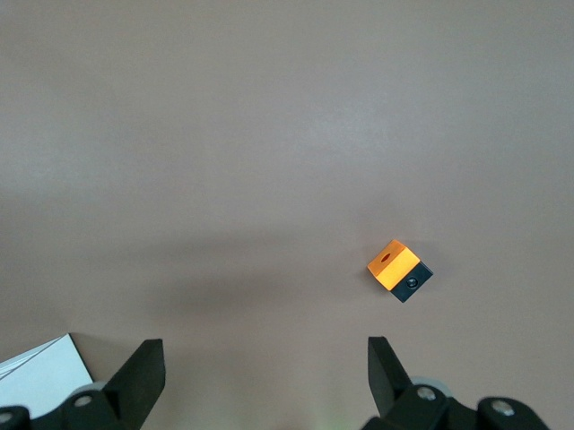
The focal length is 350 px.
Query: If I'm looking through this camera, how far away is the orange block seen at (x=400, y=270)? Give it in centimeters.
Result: 56.2 centimeters
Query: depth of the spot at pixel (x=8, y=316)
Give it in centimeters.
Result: 66.4 centimeters
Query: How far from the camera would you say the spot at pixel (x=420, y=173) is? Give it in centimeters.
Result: 61.5 centimeters
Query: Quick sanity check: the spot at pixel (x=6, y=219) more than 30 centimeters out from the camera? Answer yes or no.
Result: Yes
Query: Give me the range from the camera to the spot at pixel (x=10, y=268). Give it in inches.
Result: 25.7 inches
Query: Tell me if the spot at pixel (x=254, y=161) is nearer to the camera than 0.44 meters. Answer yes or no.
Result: No
